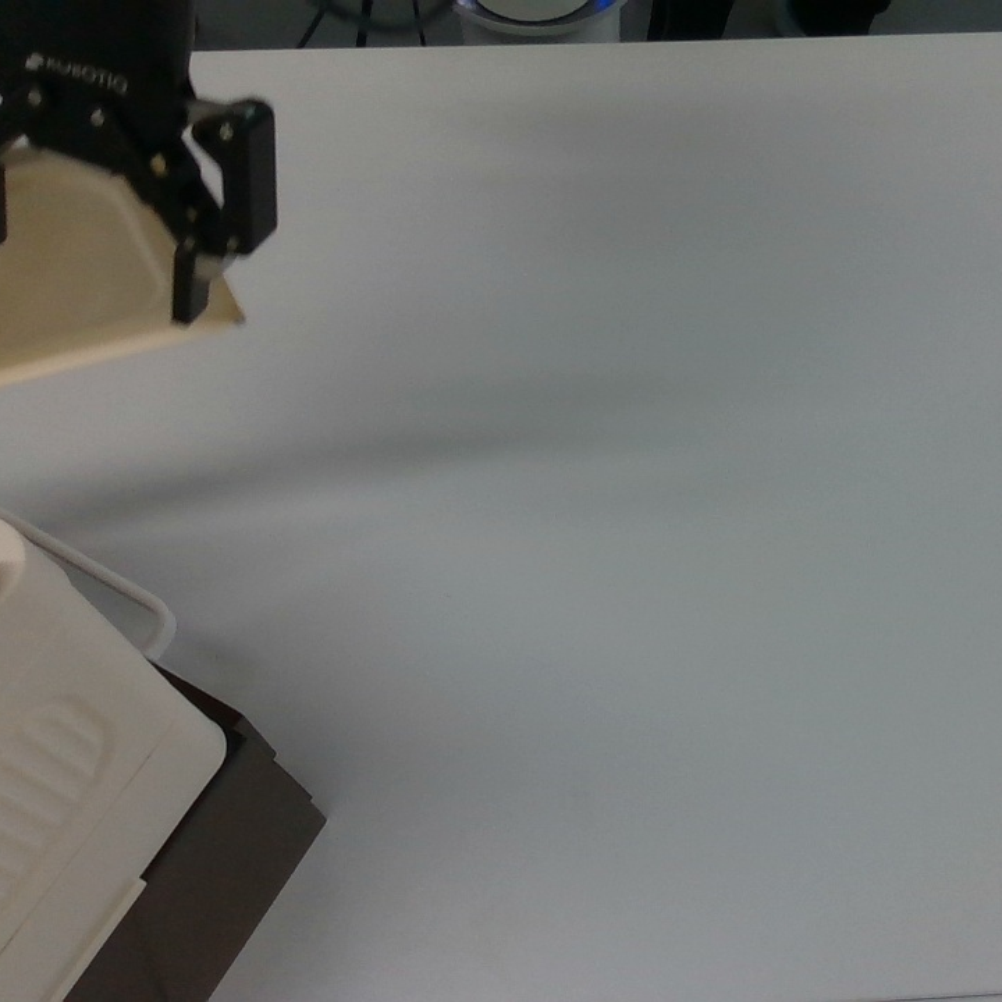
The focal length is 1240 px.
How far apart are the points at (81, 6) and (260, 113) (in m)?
0.07
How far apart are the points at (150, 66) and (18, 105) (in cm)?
5.6
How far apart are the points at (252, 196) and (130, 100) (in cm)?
5.5
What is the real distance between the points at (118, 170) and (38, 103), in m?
0.04
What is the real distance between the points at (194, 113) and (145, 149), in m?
0.03
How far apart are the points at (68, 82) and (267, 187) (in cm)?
8.1
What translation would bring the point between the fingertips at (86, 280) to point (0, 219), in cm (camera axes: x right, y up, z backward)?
-3.7, 2.6, 0.2
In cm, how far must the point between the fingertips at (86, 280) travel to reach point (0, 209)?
4.7
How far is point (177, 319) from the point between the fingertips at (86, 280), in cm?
4.8
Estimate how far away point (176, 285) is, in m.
0.52
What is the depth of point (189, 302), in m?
0.53
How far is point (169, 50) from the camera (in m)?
0.46
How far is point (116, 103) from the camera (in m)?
0.48
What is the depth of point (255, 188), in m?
0.50
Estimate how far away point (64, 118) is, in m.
0.48
